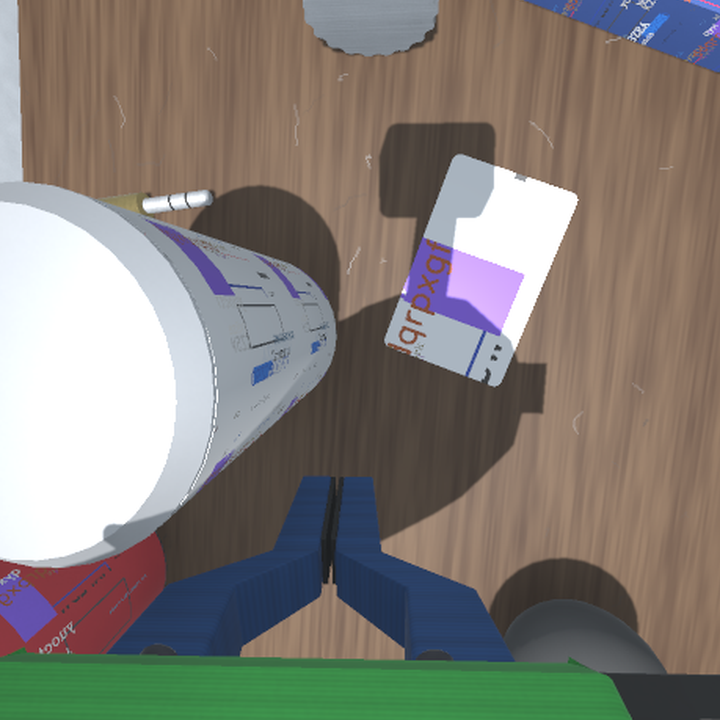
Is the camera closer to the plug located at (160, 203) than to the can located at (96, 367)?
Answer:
no
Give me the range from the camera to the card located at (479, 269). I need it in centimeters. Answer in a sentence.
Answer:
The card located at (479, 269) has a depth from the camera of 17.0 cm.
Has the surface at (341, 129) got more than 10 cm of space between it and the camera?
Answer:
yes
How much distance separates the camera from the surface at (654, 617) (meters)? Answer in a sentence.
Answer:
Seen from the camera, the surface at (654, 617) lies at a depth of 0.184 m.
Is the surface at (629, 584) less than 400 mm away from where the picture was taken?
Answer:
yes
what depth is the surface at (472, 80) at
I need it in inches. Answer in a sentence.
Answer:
The surface at (472, 80) appears at a camera distance of 6.3 in.
